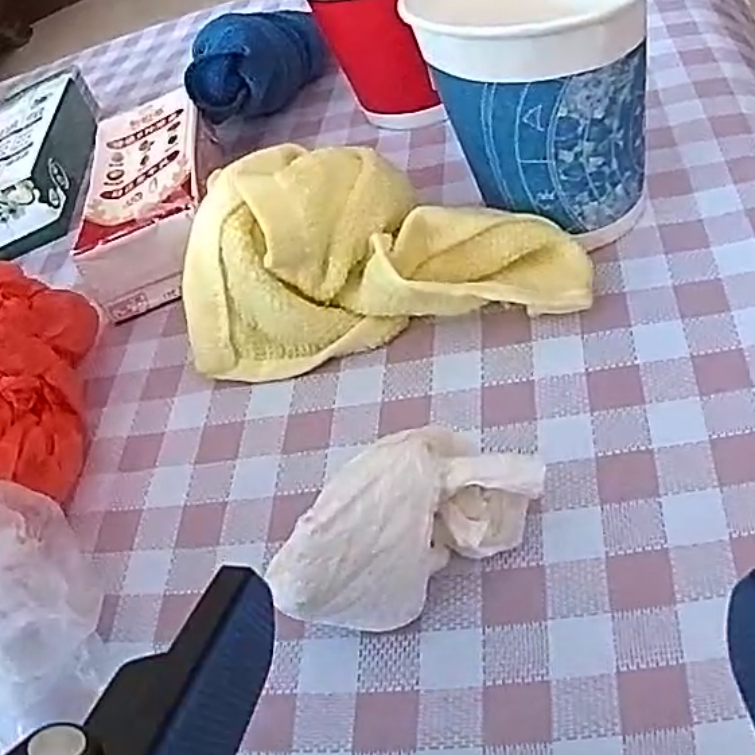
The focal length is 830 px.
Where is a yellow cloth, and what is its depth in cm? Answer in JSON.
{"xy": [312, 253], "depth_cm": 22.3}
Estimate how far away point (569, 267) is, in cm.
23.7
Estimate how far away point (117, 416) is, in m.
0.251
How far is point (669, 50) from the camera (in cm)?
33.7
